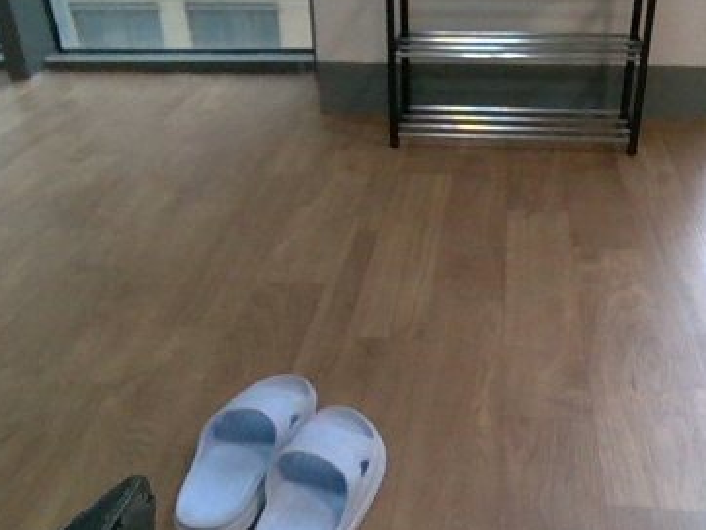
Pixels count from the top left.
How far away does the spot at 451,486 sit from the point where this was shot? -> 79.0 cm, roughly.
What's the distance to the spot at 316,492 from the camera position? -> Somewhere near 74.6 cm.
How far is the spot at 451,486 away from the spot at 396,115? -> Best guess: 109.6 cm.
Could you tell me how far apart the spot at 287,82 and the spot at 316,492 really are? -> About 160.1 cm.
Need depth of the spot at 32,322 from the camera. -> Looks like 112.2 cm.
distance from camera to the spot at 377,349? -> Depth: 101.8 cm.
Check: the spot at 287,82 nearer than 400 cm to camera? -> yep
What's the camera's distance to the spot at 396,115? -> That's 173.5 cm.
